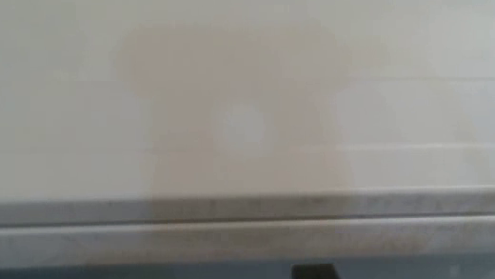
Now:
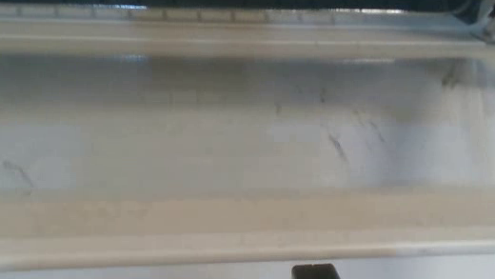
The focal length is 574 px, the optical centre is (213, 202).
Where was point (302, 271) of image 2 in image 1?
on the gripper
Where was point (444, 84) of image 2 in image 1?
out of view
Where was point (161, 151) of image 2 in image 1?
out of view
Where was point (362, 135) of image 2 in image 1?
out of view
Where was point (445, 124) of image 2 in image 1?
out of view
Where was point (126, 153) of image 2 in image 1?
out of view
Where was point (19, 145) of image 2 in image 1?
out of view
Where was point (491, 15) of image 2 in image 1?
out of view
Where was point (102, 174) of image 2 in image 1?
out of view
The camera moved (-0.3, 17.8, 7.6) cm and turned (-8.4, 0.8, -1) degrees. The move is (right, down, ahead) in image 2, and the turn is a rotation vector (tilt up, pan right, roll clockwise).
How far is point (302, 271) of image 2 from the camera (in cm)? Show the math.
Match in image 1: it moves with the camera, so can't triangulate
Depth by eye ≈ 17.1 cm
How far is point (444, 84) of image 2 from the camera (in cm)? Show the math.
Match in image 1: out of view, so can't triangulate
Depth by eye ≈ 42.4 cm
